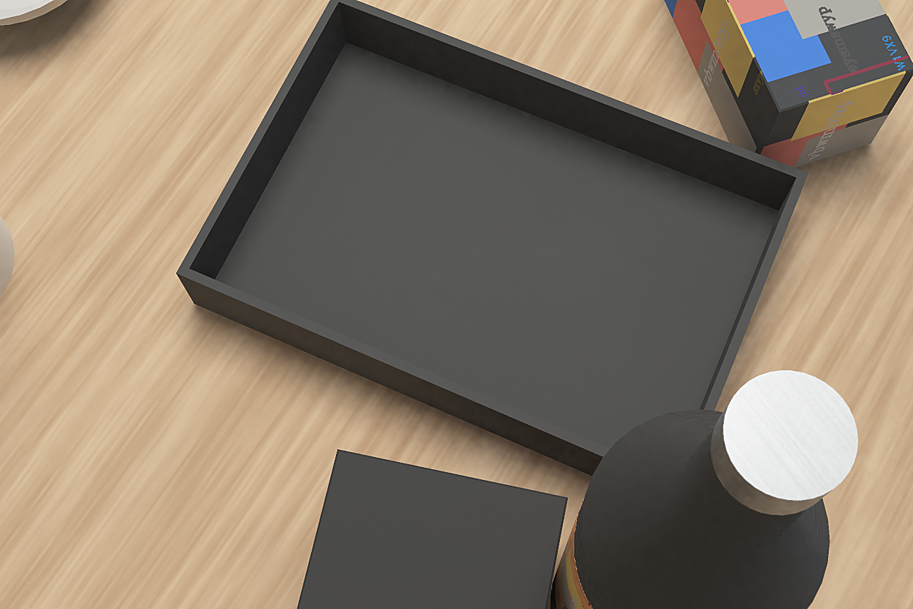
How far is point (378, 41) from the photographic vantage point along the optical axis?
65.4 centimetres

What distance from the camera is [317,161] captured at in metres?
0.646

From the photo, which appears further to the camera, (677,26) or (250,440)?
(677,26)

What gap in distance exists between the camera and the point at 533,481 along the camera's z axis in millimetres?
591

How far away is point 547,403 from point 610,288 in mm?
66

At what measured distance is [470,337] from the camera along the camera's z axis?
0.613m

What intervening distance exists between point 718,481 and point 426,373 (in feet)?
0.894

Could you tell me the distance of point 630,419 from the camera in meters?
0.598

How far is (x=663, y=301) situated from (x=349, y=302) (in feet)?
0.495

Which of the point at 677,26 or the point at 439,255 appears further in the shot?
the point at 677,26

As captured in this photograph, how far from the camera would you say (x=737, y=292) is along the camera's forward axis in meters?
0.619

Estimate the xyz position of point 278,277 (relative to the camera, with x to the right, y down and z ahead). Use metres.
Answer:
(-0.086, -0.013, 0.625)

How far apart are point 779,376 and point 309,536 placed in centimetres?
33.5

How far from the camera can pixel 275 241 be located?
0.632 meters

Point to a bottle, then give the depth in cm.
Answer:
(714, 505), 31.8 cm

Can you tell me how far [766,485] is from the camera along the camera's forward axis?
0.285 metres

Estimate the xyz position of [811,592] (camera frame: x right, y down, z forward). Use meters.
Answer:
(0.106, 0.086, 0.384)

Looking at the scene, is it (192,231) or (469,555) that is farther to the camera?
(192,231)
